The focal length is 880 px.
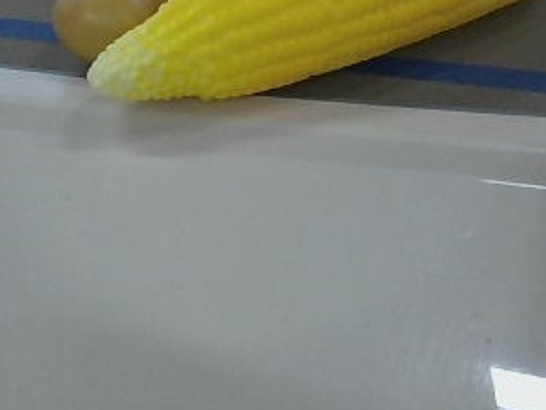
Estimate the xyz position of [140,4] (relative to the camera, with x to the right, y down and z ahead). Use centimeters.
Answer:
(-4.1, -6.3, 27.0)

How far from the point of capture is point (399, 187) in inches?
10.35

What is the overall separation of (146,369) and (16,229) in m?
0.06

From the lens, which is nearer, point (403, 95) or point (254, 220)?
point (254, 220)

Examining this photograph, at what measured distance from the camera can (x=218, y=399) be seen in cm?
21.9

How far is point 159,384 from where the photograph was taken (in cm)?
22.0

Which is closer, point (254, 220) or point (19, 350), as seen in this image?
point (19, 350)

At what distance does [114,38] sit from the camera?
0.877 ft

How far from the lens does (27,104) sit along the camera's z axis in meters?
0.27

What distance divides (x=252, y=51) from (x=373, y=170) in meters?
0.05

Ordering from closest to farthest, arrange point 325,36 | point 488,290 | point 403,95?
point 488,290, point 325,36, point 403,95

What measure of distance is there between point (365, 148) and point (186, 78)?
58 millimetres

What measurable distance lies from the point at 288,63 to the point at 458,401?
106 mm

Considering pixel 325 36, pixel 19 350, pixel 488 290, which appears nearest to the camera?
pixel 19 350

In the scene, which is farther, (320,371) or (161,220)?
(161,220)

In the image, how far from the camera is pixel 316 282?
24.2 centimetres

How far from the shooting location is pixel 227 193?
25.8 centimetres

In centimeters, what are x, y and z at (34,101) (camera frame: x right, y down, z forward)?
(-7.4, -3.3, 26.8)

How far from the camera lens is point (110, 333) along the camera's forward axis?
227mm

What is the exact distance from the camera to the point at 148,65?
0.25 m

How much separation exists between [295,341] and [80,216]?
2.78 inches

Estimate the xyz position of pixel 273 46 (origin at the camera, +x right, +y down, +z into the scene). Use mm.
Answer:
(0, -47, 260)

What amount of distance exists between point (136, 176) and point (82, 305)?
0.05m
